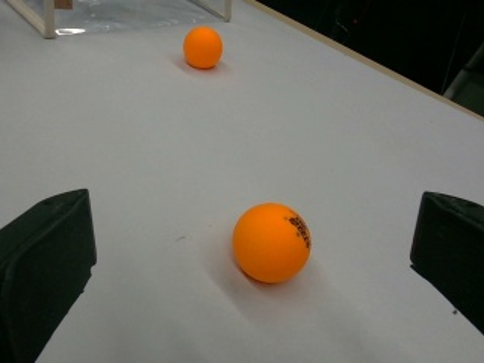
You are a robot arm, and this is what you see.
Measured across, the orange ball at 201,44 comes to 3.8cm.
Along the camera's viewing axis, the orange ball at 201,44 is 31.8cm out.
